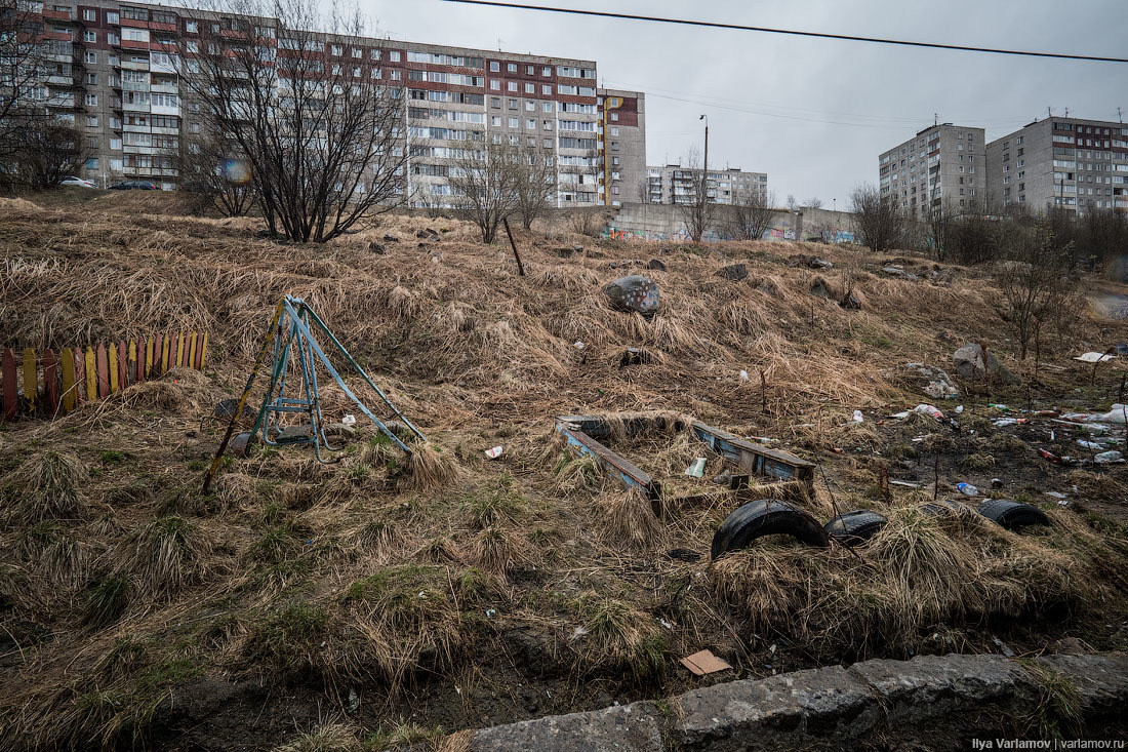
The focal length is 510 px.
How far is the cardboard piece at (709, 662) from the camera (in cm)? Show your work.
Endpoints: (680, 661), (731, 668)
True size ≈ 21.2 cm
Size in pixels = √((731 - 680)² + (668 - 661)²) = 51 px
Depth = focal length · true size / size in pixels = 510 · 21.2 / 51 = 212.0 cm
